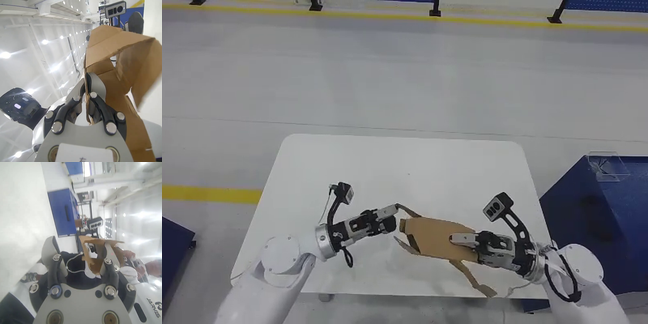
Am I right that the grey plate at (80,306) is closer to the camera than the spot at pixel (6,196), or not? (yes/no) Yes.
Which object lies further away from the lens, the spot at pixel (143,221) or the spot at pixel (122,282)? The spot at pixel (143,221).
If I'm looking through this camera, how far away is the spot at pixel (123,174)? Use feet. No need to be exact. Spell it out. Fourteen feet.
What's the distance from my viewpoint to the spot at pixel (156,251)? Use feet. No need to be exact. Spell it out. Twelve feet.
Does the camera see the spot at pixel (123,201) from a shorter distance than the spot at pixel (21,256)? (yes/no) No.
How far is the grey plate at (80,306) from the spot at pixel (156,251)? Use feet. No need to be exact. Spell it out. Nineteen feet.
